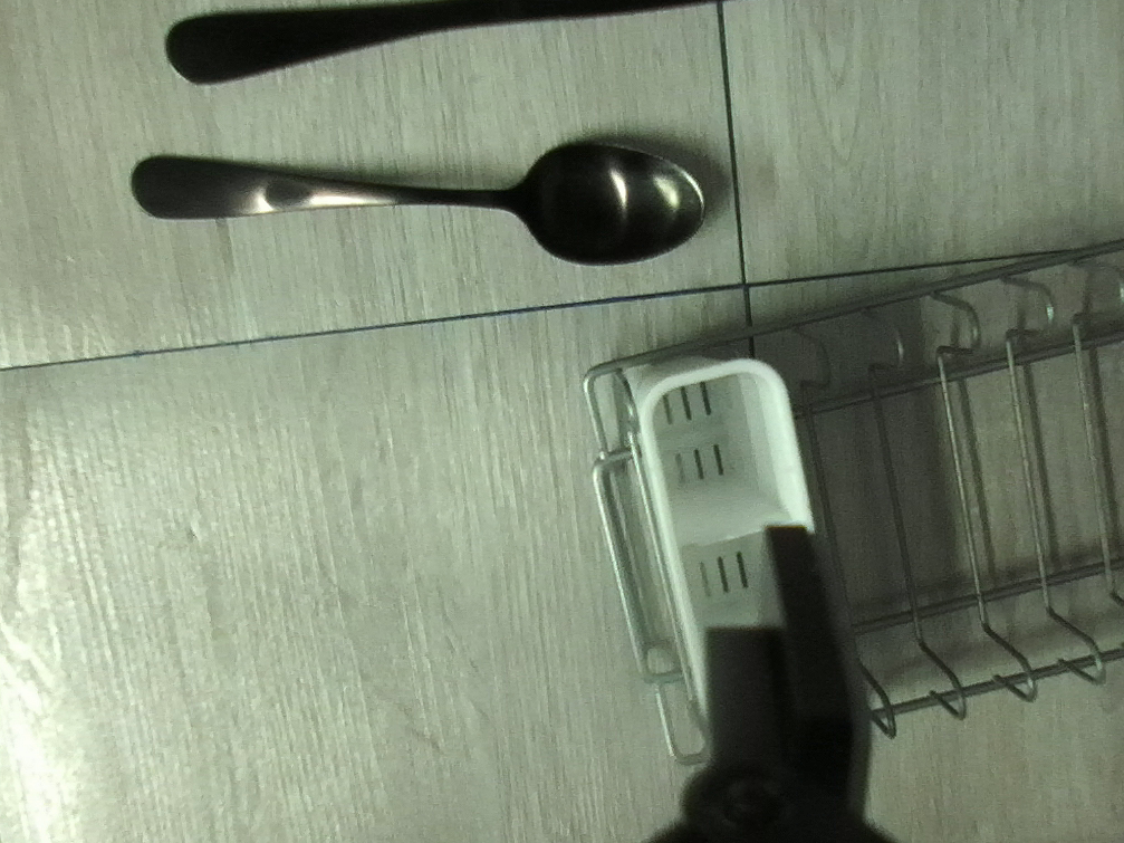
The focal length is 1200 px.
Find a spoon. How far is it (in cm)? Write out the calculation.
Pixel: (605, 199)
Endpoints: (140, 203), (703, 203)
Size in pixels = 703 - 140 = 563 px
True size ~ 19.5 cm
Distance from the camera = focal length * true size / size in pixels = 1200 * 19.5 / 563 = 41.6 cm
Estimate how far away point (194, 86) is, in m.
0.41
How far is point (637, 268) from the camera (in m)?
0.44
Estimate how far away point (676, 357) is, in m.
0.45
